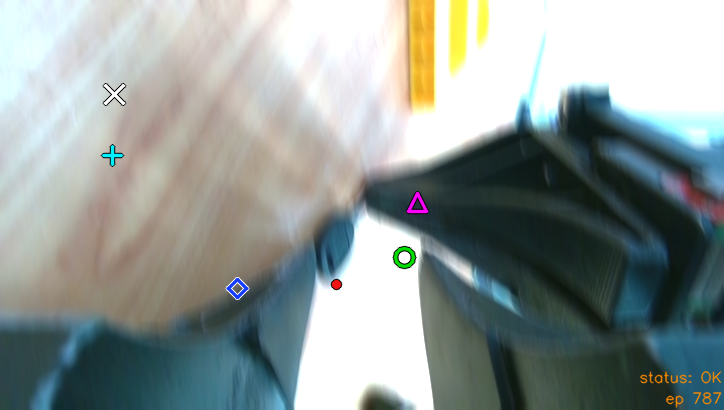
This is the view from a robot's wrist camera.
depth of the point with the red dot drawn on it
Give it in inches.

6.9in.

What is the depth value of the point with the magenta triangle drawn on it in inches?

6.1in.

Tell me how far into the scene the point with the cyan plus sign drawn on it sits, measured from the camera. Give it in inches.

3.3in.

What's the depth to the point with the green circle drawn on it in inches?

9.5in.

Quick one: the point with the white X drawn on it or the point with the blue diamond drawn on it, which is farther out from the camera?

The point with the blue diamond drawn on it.

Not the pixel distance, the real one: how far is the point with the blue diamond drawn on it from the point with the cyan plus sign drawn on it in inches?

2.3in.

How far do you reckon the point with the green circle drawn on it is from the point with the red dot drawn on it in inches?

2.9in.

